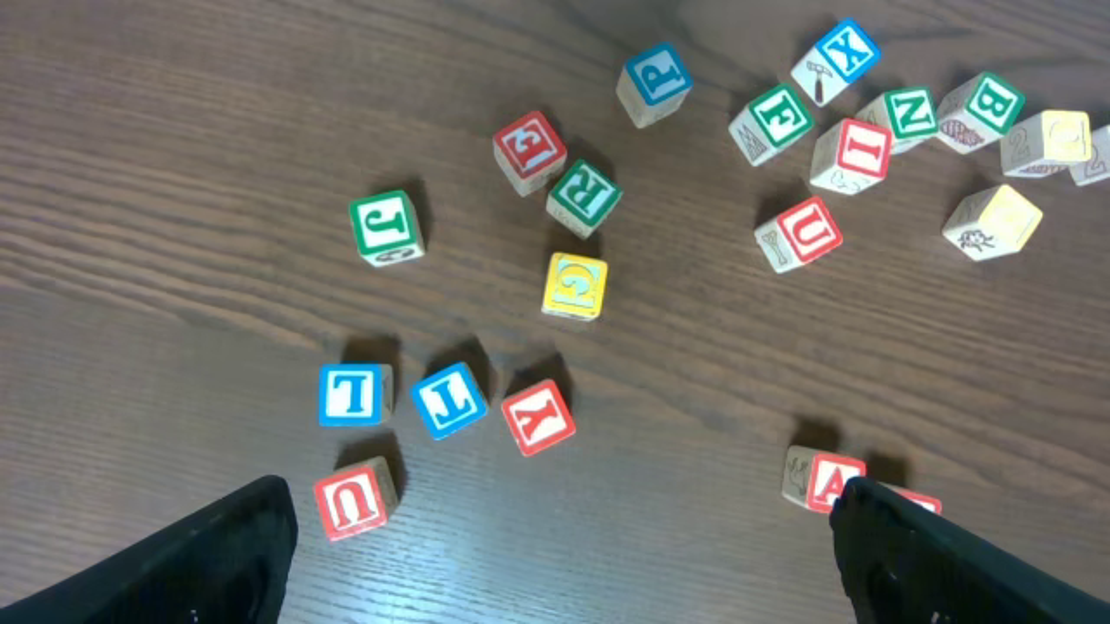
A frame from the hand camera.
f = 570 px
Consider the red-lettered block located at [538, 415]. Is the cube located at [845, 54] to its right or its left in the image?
Right.

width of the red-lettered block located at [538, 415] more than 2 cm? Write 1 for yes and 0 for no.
1

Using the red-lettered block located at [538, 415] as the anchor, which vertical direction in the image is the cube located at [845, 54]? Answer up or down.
Up.

